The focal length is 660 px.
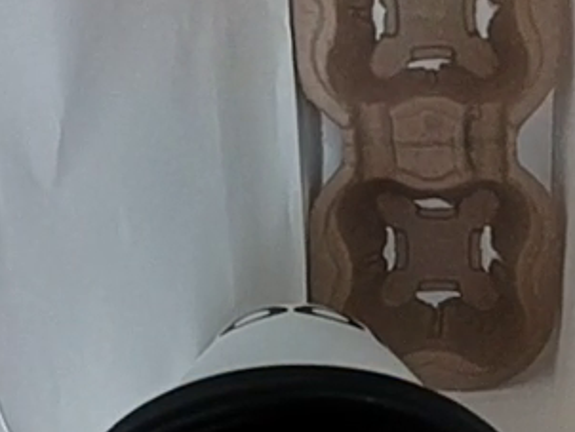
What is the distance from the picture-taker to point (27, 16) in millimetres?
254

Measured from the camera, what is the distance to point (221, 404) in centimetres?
8.2

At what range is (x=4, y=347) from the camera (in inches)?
11.55

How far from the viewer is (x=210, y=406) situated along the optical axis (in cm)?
8.2

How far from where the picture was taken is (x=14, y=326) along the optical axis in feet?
0.964

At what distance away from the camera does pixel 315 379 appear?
0.083 metres

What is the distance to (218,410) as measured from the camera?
0.082 m

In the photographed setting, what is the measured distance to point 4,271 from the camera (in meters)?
0.289
